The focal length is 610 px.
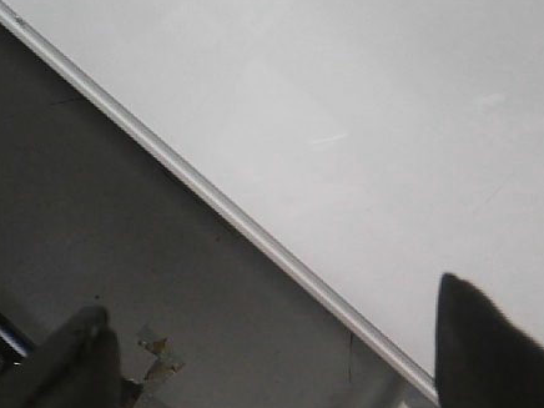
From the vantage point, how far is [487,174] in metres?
0.374

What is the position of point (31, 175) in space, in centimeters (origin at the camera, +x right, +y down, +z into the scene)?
(-43.9, -5.3, 112.6)

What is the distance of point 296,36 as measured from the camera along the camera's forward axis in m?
0.385

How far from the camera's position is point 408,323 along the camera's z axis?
0.452m

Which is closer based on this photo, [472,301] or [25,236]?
[472,301]

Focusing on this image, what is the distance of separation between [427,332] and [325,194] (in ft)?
0.412

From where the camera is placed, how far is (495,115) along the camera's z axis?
35.5 centimetres

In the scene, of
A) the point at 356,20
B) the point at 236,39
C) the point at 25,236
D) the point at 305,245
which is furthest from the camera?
the point at 25,236

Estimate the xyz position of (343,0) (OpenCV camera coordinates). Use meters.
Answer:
(0.043, -0.121, 0.361)

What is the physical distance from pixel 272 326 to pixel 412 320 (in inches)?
28.37

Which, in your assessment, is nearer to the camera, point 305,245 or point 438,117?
point 438,117

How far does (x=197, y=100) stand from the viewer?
17.31 inches

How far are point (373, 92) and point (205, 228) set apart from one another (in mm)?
818

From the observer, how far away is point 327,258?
45.6 centimetres

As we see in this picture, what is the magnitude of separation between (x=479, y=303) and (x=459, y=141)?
0.921 ft

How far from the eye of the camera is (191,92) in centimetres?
43.9

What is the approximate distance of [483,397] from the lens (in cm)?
9.5

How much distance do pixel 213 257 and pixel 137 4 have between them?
773mm

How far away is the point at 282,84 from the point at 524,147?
154 millimetres

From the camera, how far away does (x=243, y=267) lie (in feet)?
3.821

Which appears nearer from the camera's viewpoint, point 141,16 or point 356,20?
point 356,20

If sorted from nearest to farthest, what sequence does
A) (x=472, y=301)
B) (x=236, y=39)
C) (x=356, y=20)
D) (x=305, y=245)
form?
(x=472, y=301) → (x=356, y=20) → (x=236, y=39) → (x=305, y=245)

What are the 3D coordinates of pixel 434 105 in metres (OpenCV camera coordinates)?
(0.098, -0.059, 0.368)
